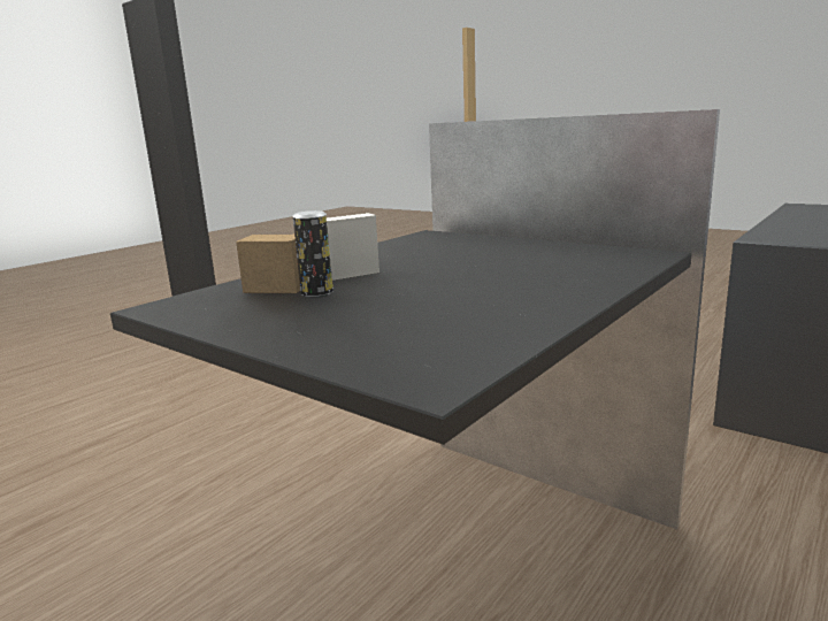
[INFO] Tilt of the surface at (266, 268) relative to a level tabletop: 90°
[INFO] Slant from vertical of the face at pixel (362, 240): 0°
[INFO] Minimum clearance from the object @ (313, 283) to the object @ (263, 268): 1.1cm
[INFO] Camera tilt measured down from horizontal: 17°
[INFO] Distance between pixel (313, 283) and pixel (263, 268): 10.2cm
